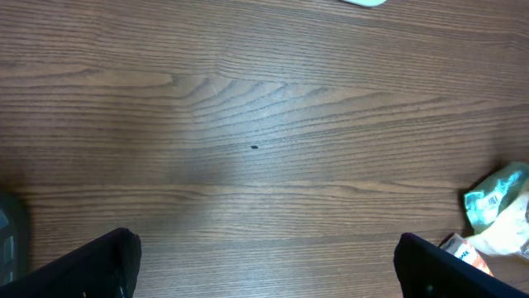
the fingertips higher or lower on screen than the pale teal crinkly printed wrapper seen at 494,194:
lower
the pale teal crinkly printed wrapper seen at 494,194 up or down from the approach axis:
down
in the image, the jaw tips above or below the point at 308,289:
above
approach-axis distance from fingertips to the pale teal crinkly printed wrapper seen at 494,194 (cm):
24.0
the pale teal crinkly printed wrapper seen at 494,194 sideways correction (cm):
32.4 to the right
